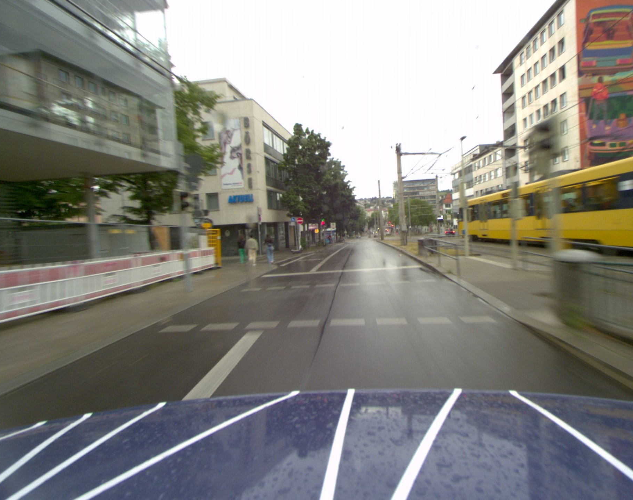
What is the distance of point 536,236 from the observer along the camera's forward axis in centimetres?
1468

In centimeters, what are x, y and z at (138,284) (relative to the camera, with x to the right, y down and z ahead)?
(-516, 98, 1008)

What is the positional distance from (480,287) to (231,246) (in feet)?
83.3

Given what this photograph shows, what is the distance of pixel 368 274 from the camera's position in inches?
488

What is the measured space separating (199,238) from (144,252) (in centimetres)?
659

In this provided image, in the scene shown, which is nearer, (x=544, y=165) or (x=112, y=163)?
(x=544, y=165)

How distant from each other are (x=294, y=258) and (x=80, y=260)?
1221cm

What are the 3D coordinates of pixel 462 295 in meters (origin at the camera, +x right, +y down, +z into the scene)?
(3.58, 1.11, 7.36)

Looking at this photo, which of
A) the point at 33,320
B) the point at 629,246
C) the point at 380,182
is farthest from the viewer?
the point at 380,182

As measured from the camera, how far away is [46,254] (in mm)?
19320

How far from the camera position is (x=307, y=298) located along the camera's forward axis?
7910 millimetres

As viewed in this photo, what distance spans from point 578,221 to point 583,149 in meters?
23.2

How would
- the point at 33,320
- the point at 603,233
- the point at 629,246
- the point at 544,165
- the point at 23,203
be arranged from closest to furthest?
the point at 544,165 < the point at 33,320 < the point at 629,246 < the point at 603,233 < the point at 23,203

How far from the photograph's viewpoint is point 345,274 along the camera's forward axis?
11.9 meters

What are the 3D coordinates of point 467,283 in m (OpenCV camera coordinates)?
(4.32, 0.96, 8.56)

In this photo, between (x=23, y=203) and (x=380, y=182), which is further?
(x=380, y=182)

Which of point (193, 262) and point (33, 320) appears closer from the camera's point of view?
point (33, 320)

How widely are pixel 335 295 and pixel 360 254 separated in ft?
52.7

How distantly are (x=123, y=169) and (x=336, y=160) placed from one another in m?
28.6

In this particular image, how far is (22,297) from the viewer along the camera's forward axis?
759 centimetres

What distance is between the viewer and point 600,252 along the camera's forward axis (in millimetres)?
10907

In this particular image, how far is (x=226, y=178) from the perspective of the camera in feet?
92.5

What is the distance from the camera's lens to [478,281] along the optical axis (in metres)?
8.77
